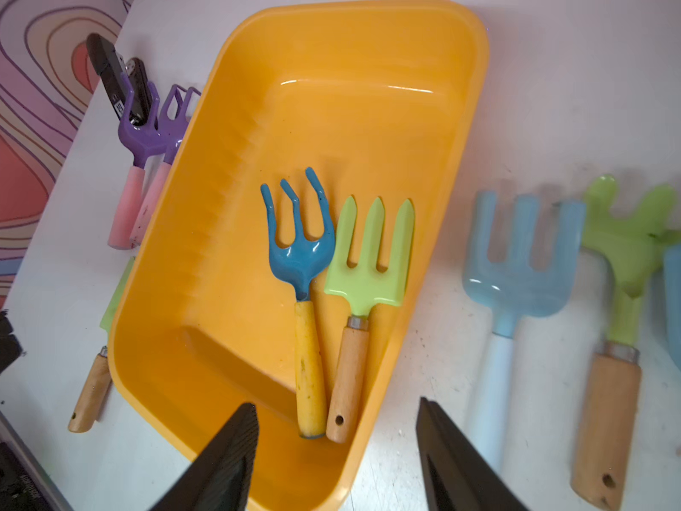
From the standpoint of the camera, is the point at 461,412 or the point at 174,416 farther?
the point at 174,416

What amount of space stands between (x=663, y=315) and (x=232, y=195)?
1.236ft

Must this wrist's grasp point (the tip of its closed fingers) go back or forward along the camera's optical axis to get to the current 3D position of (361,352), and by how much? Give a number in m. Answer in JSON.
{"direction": "forward", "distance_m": 0.133}

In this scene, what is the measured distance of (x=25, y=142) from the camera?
498 millimetres

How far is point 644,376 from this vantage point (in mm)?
181

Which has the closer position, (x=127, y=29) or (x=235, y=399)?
(x=235, y=399)

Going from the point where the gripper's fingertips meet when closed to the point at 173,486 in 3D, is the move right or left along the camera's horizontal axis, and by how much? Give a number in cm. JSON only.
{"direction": "left", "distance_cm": 3.7}

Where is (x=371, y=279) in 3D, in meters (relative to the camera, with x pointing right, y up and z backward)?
(0.026, -0.019, -0.241)

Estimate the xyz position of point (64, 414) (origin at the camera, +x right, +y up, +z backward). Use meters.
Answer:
(-0.351, -0.188, -0.364)

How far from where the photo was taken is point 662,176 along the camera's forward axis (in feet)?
0.648

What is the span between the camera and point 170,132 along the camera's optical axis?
36.5 centimetres

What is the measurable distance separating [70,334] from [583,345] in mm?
570

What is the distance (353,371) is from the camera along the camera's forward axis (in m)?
0.225

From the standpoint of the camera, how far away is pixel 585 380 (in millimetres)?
191

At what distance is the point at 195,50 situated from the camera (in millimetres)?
418

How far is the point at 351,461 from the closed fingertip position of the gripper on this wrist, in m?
0.097

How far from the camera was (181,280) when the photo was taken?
0.310m

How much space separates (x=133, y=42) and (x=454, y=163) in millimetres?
592

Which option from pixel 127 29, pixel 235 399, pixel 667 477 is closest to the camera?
pixel 667 477

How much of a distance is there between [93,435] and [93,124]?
0.442 meters

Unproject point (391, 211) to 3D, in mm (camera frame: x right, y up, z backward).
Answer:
(46, 37, -259)

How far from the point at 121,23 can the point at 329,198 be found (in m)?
0.622

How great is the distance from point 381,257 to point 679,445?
213mm

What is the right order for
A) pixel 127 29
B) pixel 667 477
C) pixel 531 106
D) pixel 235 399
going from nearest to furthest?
pixel 667 477 → pixel 531 106 → pixel 235 399 → pixel 127 29

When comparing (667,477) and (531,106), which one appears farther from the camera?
(531,106)

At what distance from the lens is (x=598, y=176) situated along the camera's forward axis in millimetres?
210

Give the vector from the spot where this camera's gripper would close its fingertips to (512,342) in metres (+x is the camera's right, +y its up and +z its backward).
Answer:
(0.114, -0.004, -0.096)
